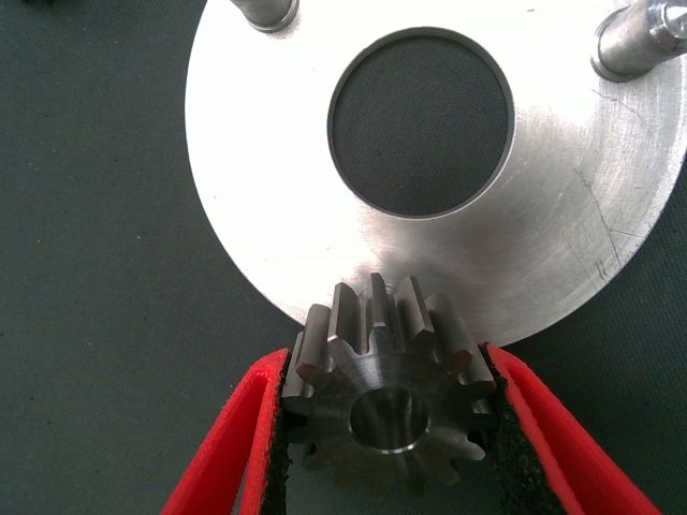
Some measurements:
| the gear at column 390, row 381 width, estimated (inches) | 1.6 |
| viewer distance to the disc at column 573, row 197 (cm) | 11.2 |
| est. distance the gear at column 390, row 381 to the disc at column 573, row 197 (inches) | 3.0 |
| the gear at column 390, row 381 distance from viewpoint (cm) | 7.7 |
